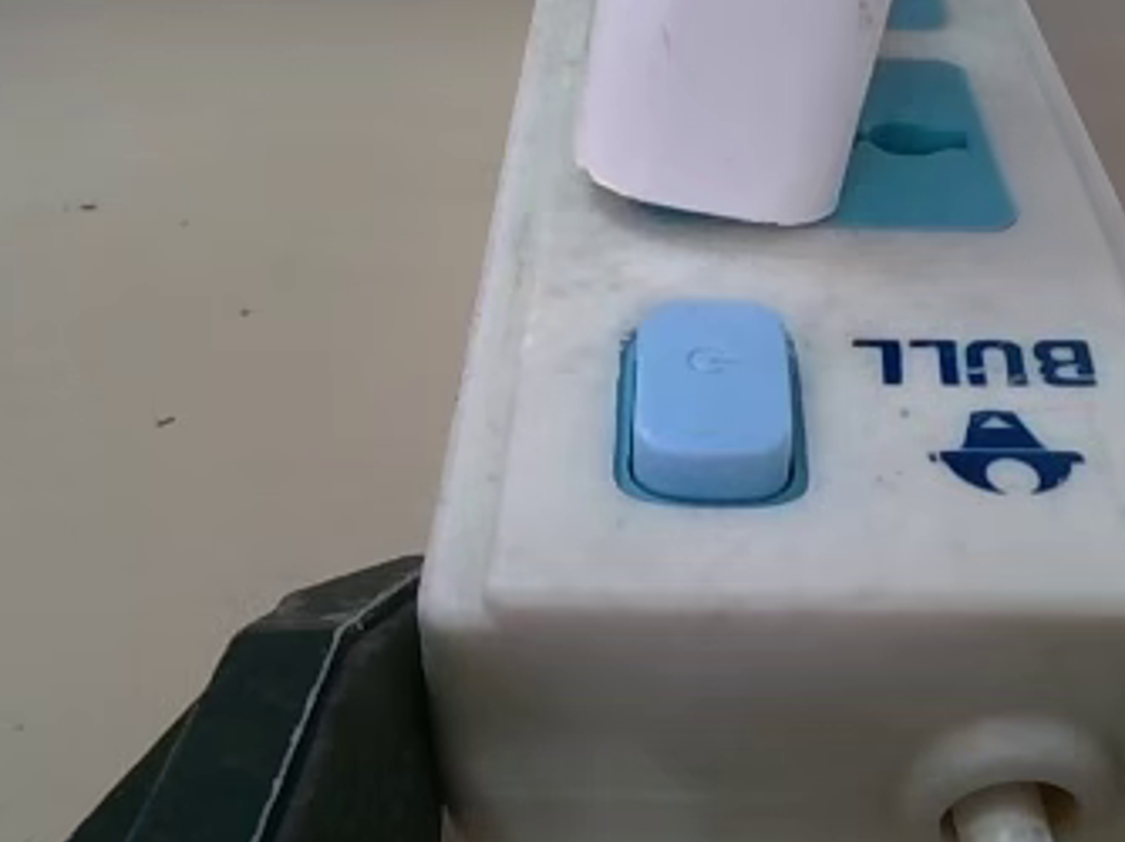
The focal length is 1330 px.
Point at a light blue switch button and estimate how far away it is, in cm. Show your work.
Position in the image: (702, 412)
Edges: (631, 402), (793, 402)
Apparent size = 793 − 631 = 162 px
Physical size ≈ 1.0 cm
Depth = focal length × physical size ÷ apparent size = 1330 × 1.0 ÷ 162 = 8.2 cm
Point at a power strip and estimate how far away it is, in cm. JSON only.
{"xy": [853, 537], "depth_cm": 8.2}
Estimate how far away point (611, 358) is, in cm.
9.2
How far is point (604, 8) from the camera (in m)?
0.09
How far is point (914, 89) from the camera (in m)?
0.12
